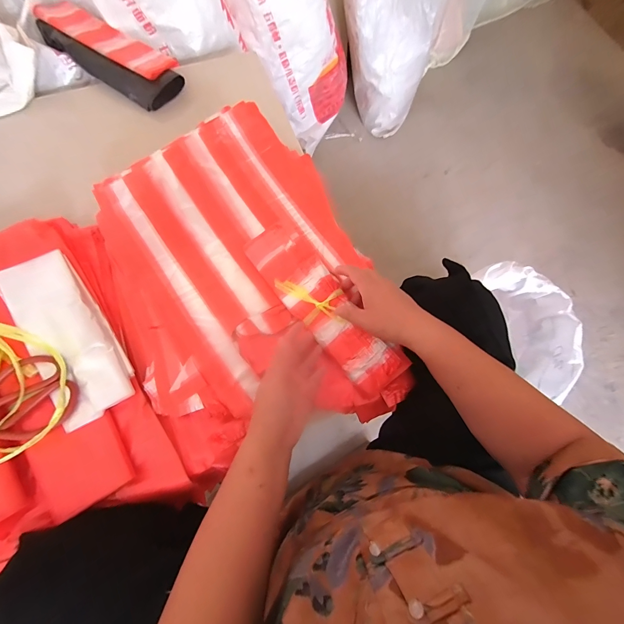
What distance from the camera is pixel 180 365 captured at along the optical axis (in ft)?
1.515

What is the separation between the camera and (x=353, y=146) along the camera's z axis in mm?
1148

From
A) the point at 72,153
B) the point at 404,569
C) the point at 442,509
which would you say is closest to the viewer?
the point at 404,569

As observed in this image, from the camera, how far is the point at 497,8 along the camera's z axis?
52.86 inches

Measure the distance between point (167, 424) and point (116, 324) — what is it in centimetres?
18.3

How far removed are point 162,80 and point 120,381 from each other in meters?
0.573

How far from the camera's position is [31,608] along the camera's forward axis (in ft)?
1.166

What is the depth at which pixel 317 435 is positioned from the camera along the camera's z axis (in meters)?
0.891

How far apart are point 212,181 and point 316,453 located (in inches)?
28.59

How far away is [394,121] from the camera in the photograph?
3.710ft

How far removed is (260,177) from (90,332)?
0.366 meters

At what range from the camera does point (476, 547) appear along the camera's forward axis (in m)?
0.254

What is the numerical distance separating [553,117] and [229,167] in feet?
4.375

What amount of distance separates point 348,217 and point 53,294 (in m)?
0.822

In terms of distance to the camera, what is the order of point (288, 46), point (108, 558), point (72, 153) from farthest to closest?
point (288, 46) > point (72, 153) > point (108, 558)

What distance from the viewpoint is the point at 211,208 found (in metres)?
0.531

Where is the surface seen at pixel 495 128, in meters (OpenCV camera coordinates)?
(0.717, -0.717, 1.221)

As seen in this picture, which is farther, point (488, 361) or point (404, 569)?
point (488, 361)

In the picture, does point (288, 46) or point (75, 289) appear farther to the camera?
point (288, 46)

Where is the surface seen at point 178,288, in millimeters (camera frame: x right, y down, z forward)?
(-211, -36, 493)

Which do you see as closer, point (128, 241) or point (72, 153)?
point (128, 241)

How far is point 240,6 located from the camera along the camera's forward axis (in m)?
0.759

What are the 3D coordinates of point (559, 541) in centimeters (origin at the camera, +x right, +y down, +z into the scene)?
(18.6, 17.2, 23.4)
